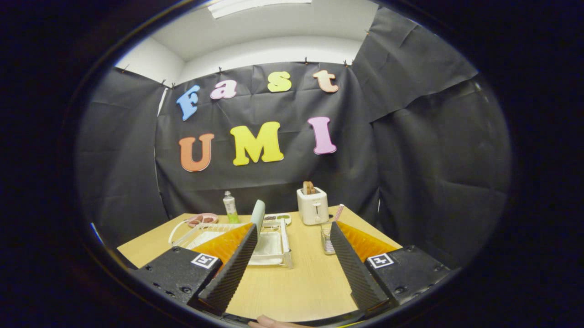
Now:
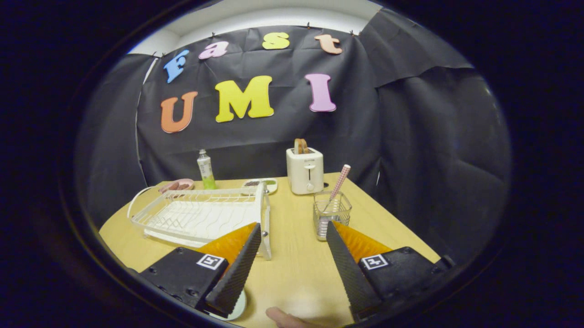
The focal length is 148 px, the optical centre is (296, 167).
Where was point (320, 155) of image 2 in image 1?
[325, 194]
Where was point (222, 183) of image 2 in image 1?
[243, 217]
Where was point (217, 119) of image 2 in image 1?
[234, 162]
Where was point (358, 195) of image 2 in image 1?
[360, 224]
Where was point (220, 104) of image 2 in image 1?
[236, 149]
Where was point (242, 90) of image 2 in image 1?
[255, 136]
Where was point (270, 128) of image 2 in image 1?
[281, 171]
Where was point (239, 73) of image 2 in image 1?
[250, 118]
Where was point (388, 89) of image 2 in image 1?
[380, 122]
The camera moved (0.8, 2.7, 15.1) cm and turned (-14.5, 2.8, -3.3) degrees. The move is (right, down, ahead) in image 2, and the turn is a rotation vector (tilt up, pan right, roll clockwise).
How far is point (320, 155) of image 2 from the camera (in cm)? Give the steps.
In image 1: (325, 194)
Lens distortion: small
With the camera's turn undone = (325, 194) rotated by (14.5, -2.8, 3.3) degrees = (317, 158)
Shift in x = 317 − 320 = -3 px, too small to triangulate
Estimated depth ≈ 51.2 cm
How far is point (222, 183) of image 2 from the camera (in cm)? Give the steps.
In image 1: (243, 217)
Lens distortion: too large to triangulate
Estimated depth ≈ 68.7 cm
